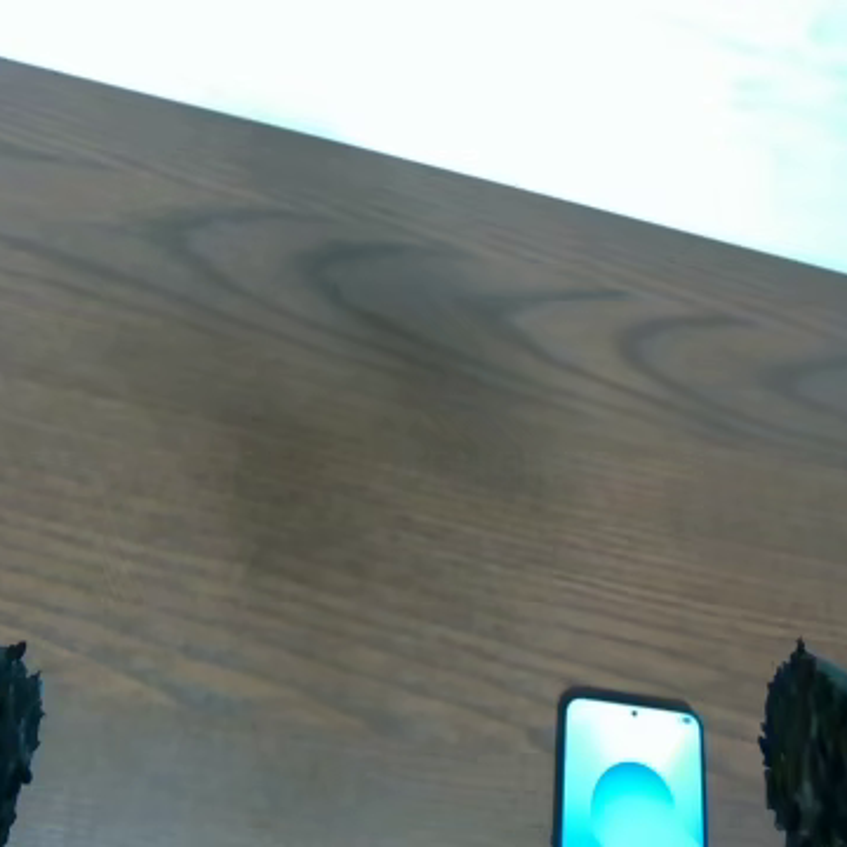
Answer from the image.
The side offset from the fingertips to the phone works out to 4.3 inches to the right.
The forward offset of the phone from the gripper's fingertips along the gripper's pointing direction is 7.5 inches.
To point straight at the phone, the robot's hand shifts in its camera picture down.
